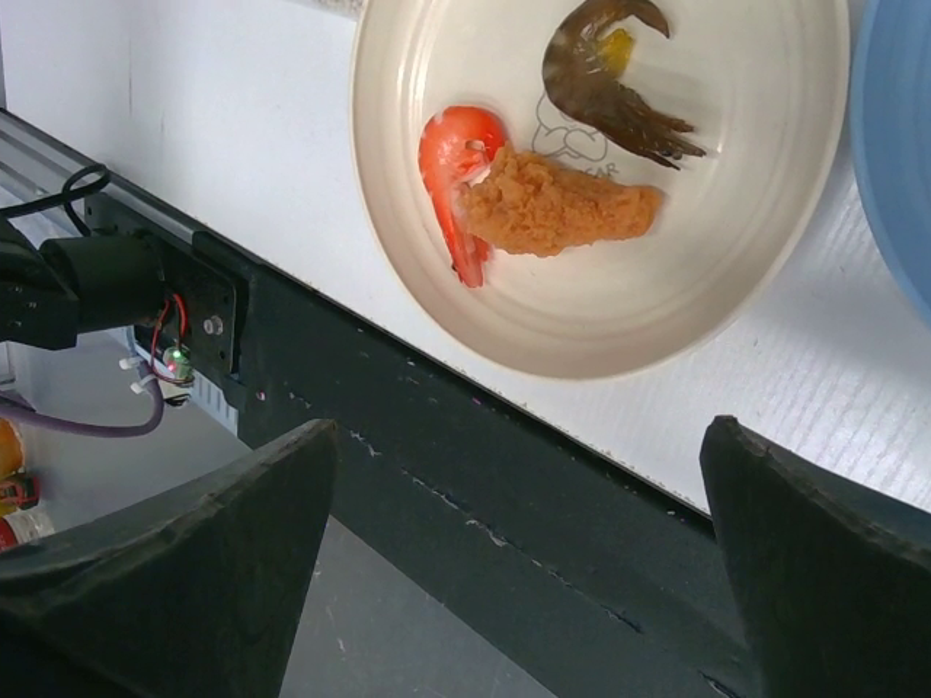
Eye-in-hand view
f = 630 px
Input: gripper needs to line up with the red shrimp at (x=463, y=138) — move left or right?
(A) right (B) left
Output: (B) left
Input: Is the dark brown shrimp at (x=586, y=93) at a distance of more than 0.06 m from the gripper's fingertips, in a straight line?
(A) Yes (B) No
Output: (A) Yes
